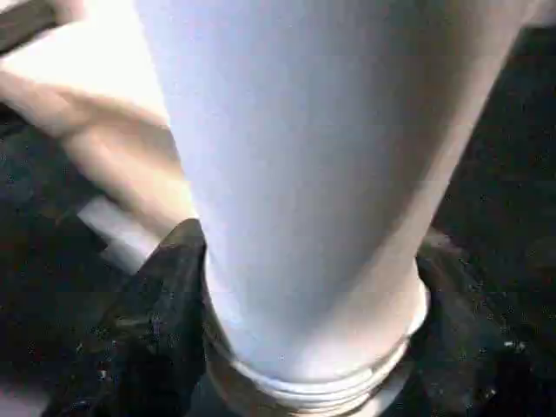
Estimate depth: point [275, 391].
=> 8 centimetres
